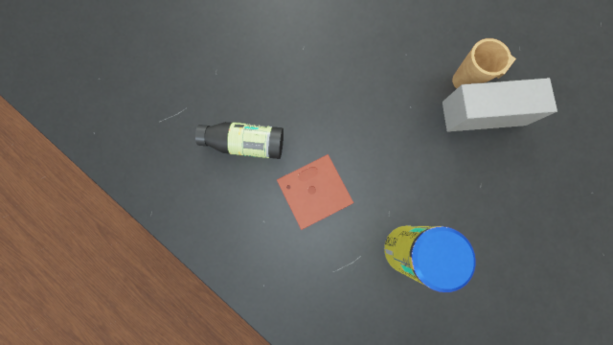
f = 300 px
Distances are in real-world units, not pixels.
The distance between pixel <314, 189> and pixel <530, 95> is 0.318 m.
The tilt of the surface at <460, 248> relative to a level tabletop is 0°.
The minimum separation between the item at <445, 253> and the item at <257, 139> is 0.188 m.
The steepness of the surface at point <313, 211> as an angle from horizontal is 0°.
